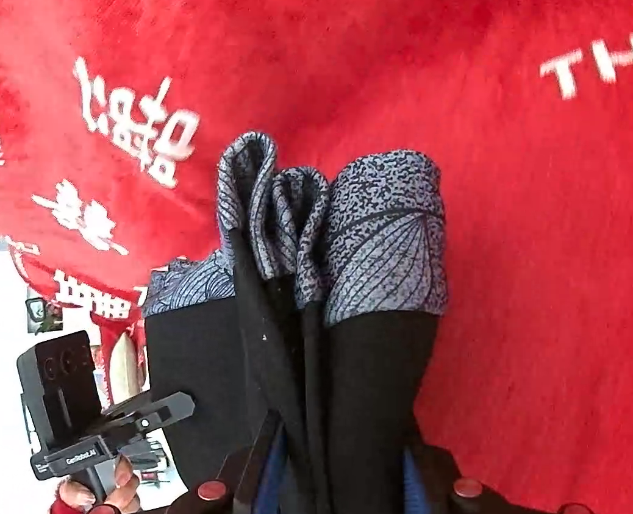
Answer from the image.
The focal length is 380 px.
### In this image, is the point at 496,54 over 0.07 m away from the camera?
Yes

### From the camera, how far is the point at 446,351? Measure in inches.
7.4 in

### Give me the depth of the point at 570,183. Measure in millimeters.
140 mm

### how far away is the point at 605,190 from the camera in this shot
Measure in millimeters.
124 mm

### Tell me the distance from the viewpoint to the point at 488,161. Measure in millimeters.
182 mm

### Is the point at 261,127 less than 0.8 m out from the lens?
Yes

